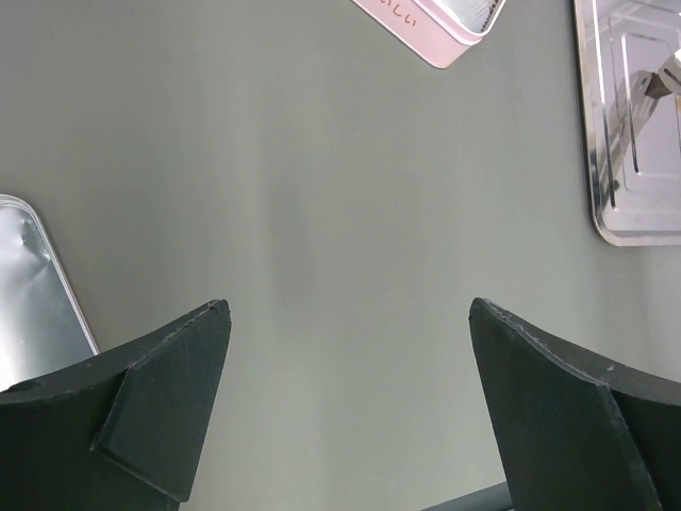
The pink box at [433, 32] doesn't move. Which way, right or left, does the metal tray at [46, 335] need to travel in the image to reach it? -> right
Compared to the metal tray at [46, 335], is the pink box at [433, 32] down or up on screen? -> up
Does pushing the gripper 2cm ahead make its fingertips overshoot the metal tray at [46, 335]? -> No.
